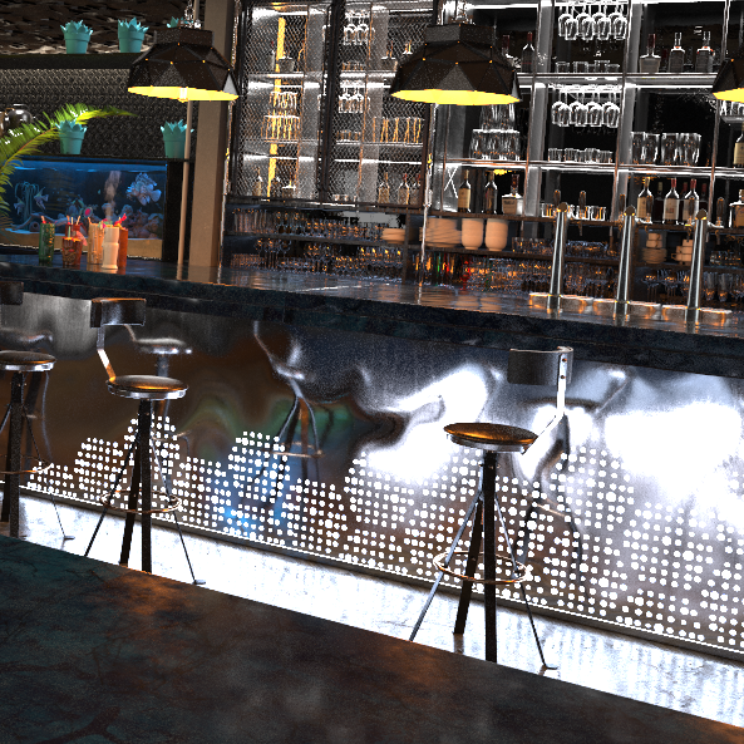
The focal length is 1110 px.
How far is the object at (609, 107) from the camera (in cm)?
712.5
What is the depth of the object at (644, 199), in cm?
711.3
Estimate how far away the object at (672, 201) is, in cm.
705.8
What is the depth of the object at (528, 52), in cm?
746.9
